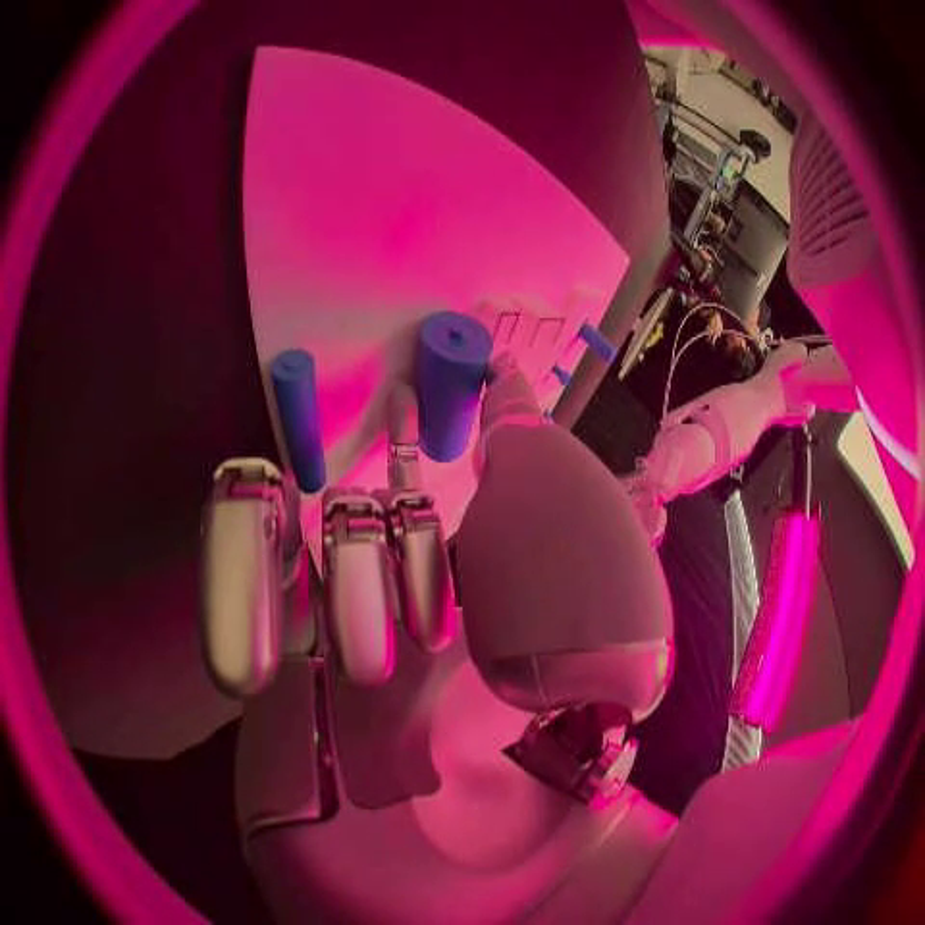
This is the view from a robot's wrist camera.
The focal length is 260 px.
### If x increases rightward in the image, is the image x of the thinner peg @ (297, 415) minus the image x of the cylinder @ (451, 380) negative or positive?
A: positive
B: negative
B

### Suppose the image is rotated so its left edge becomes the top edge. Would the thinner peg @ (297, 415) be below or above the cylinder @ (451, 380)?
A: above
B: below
A

